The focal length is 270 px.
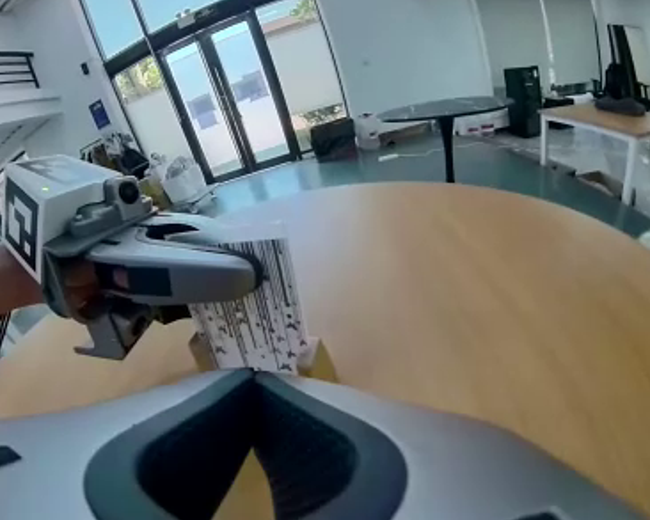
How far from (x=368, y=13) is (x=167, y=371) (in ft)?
14.006

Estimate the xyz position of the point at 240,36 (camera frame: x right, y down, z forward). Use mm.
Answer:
(-1012, -3139, 2900)

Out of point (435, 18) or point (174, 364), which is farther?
point (435, 18)

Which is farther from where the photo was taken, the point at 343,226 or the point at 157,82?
the point at 157,82

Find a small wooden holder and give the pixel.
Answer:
[315,362]

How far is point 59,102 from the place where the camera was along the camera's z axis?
8.263 feet

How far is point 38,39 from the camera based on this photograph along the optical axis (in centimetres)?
184.0

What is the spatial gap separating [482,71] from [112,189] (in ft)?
15.913

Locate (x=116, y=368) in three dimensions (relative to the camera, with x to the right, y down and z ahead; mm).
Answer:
(-240, 137, 247)

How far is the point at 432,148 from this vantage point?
3063 mm

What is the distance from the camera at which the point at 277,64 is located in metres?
3.213

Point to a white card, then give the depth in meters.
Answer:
(249, 304), 0.159 meters

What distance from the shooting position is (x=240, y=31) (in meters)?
2.860

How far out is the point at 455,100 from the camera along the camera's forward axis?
148.5cm

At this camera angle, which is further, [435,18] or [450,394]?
[435,18]

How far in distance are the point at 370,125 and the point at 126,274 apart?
3840 millimetres

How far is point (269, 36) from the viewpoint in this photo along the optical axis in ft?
9.745

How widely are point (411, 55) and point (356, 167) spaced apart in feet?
6.249

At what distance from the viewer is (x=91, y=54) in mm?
2316
